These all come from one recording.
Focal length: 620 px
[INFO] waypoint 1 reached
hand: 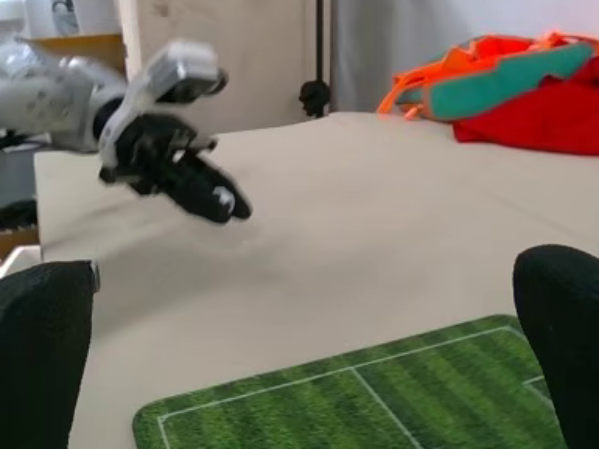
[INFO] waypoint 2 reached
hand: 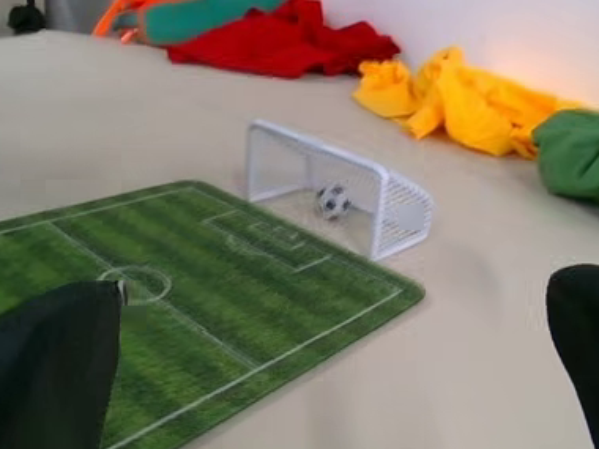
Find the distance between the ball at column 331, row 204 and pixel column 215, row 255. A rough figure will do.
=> 110 millimeters
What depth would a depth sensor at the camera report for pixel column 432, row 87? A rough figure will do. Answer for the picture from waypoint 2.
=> 635 millimeters
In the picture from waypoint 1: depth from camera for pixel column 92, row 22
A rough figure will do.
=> 1395 millimeters
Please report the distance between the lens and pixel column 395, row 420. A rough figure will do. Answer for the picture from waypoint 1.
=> 288 millimeters
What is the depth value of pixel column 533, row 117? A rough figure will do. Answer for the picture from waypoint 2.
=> 640 millimeters
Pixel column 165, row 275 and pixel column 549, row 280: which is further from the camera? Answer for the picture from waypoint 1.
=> pixel column 165, row 275
